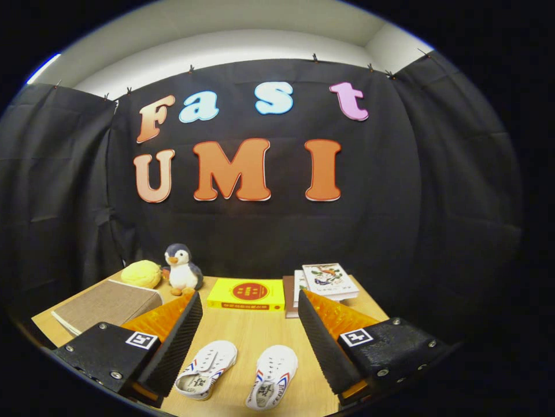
> What is the range offset of the flat yellow box @ (245, 294) behind the wooden table @ (248, 341), in centimeters? Reply in plain English.
The flat yellow box @ (245, 294) sits 20.8 cm further back.
> In terms of depth, which comes first from the camera: the penguin plush @ (181, 270) or the brown hardcover book @ (107, 303)? Reply in plain English.
I'd say the brown hardcover book.
> Relative to the camera, is pixel (214, 351) farther off than the yellow lemon-shaped toy @ (142, 273)?
Nope
